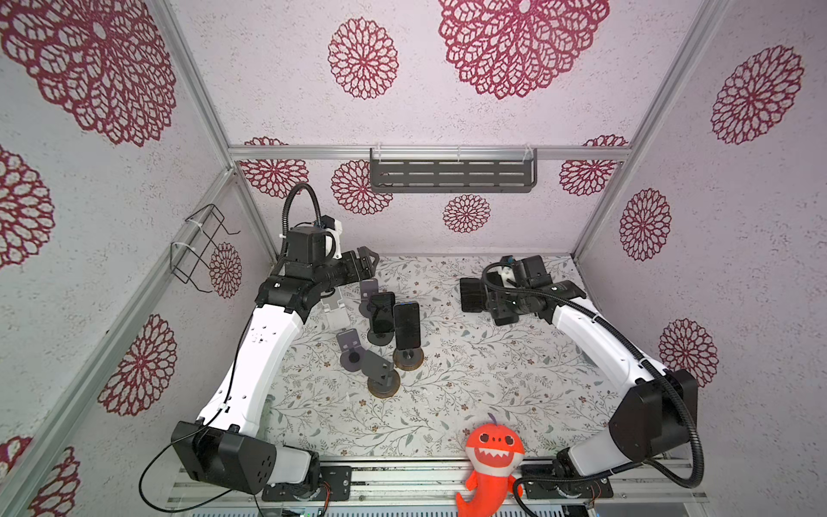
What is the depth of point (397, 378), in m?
0.93
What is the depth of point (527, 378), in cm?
92.6
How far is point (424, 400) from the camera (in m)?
0.89
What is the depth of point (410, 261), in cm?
122.6
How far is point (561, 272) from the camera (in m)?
1.19
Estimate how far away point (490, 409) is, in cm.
87.1
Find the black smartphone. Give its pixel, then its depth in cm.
(471, 299), 110.2 cm
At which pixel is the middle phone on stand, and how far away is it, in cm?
(408, 315), 86.8 cm
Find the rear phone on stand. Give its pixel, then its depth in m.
(382, 305), 1.069 m
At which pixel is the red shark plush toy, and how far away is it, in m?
(492, 447), 0.732 m
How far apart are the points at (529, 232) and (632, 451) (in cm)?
88.9
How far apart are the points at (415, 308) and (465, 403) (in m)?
0.30
